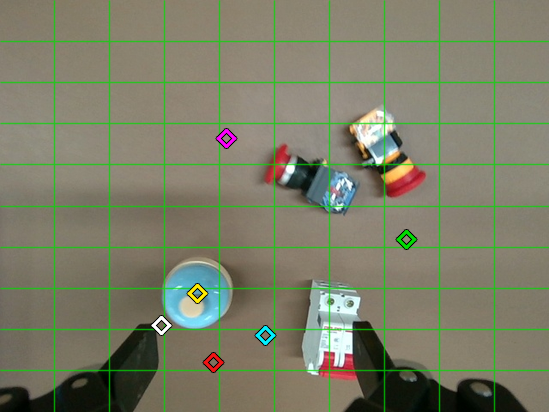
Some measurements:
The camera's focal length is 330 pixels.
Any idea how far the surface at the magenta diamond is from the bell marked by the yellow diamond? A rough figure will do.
141 mm.
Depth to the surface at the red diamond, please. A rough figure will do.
333 mm.
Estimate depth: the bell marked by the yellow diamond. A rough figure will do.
285 mm.
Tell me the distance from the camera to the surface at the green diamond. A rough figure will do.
329 mm.
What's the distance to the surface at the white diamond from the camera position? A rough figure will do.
326 mm.
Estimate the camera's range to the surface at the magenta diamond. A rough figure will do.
309 mm.
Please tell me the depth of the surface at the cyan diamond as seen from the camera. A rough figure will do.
332 mm.
